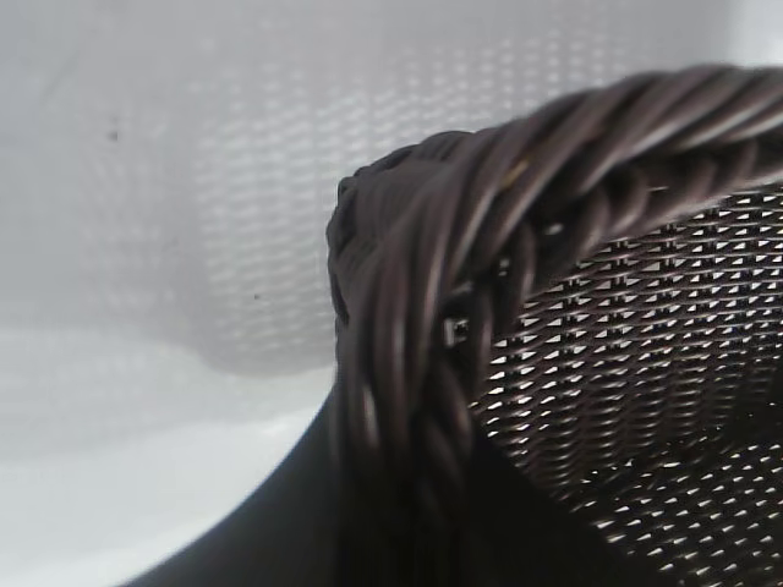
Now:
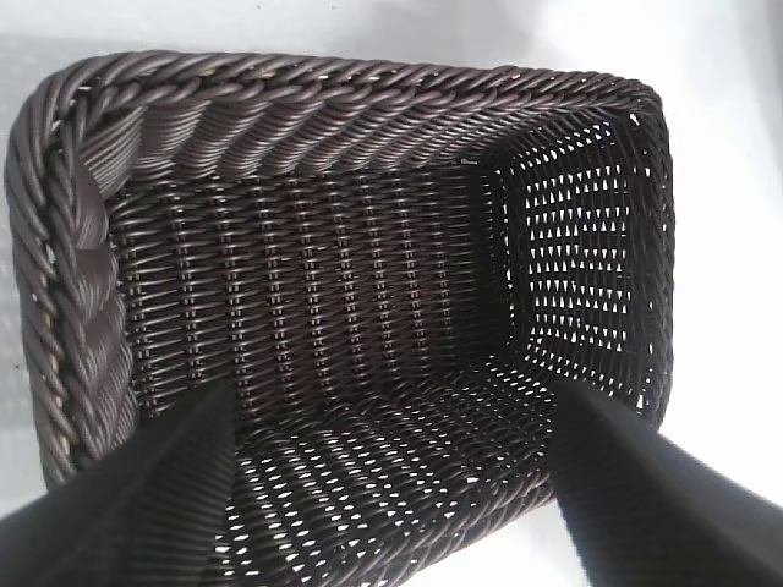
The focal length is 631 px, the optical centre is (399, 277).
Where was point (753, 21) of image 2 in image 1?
out of view
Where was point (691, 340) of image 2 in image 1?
out of view
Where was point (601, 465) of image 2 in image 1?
on the gripper
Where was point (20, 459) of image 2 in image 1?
[258, 394]
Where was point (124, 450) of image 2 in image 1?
on the gripper
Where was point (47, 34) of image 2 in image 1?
out of view
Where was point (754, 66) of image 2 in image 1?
out of view
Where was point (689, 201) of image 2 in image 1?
out of view
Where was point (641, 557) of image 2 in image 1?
on the gripper
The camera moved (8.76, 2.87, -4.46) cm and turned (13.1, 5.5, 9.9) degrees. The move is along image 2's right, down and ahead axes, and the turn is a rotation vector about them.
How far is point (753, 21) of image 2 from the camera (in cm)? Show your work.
In image 1: out of view, so can't triangulate
Depth by eye ~ 51.9 cm
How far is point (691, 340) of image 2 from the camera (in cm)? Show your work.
In image 1: out of view, so can't triangulate
Depth by eye ~ 49.5 cm
